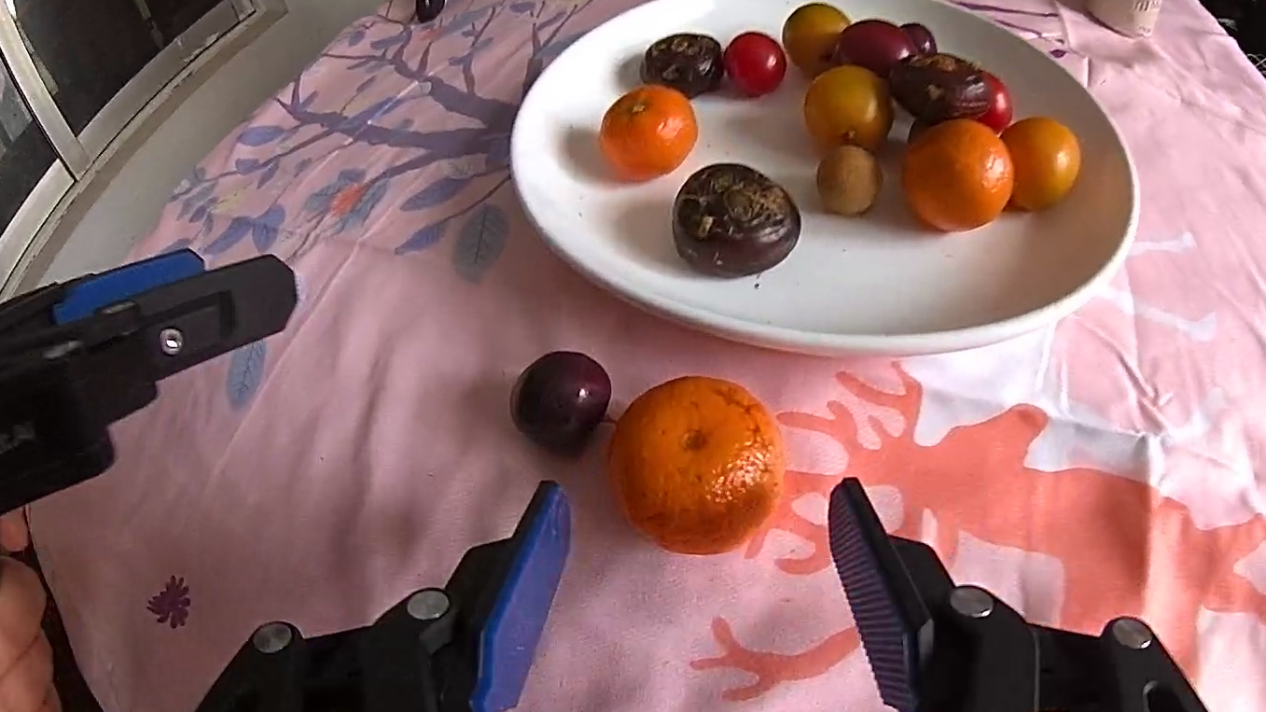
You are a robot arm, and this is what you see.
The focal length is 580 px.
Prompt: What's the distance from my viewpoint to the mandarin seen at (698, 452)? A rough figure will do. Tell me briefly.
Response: 129 mm from the camera.

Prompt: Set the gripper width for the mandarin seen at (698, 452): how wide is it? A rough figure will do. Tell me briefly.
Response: Around 42 mm across.

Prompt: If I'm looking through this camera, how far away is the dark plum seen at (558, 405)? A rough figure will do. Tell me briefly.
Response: Its depth is about 150 mm.

